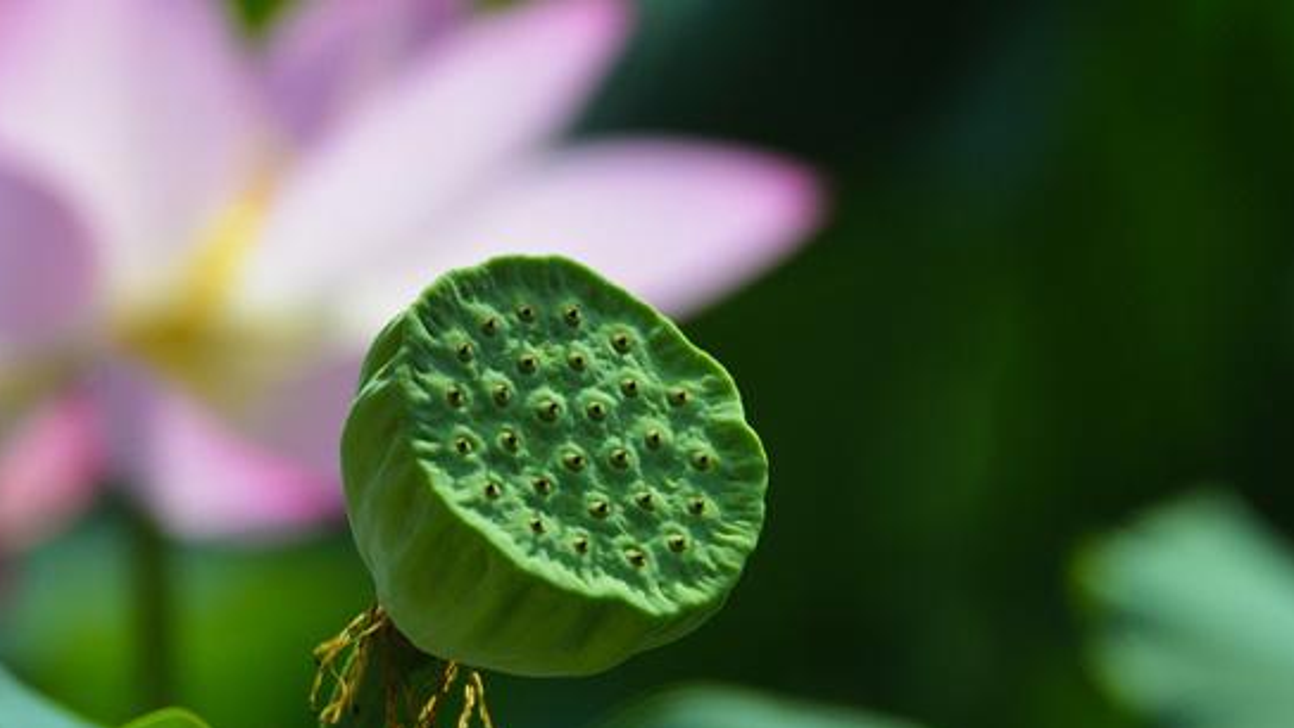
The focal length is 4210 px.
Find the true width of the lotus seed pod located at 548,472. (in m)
0.07 m

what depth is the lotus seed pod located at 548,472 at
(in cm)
68 cm

